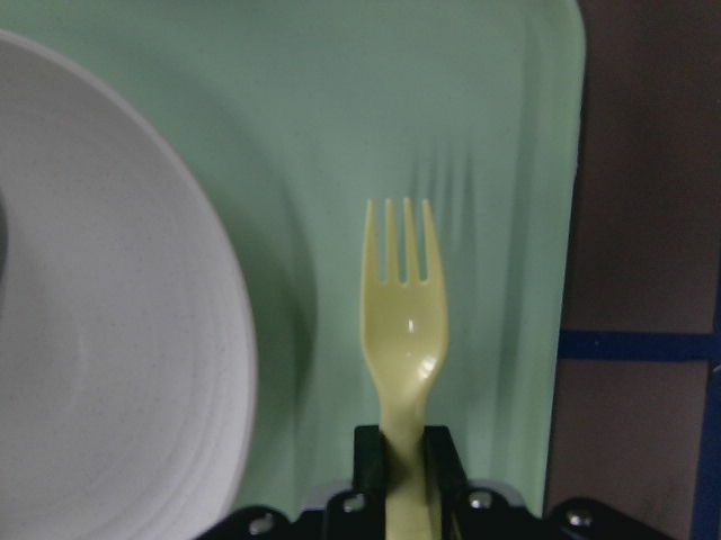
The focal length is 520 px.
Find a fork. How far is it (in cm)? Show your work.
Position in the image: (403, 312)
Endpoints: (370, 368), (439, 368)
Span in pixels = 439 - 370 = 69 px
Physical span ≈ 2.0 cm
Depth = focal length × physical span / span in pixels = 520 × 2.0 / 69 = 15.1 cm
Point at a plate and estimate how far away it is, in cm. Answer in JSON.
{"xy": [128, 342], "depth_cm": 17.4}
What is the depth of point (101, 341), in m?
0.174
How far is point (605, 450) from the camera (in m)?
0.179
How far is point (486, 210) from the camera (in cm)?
17.3
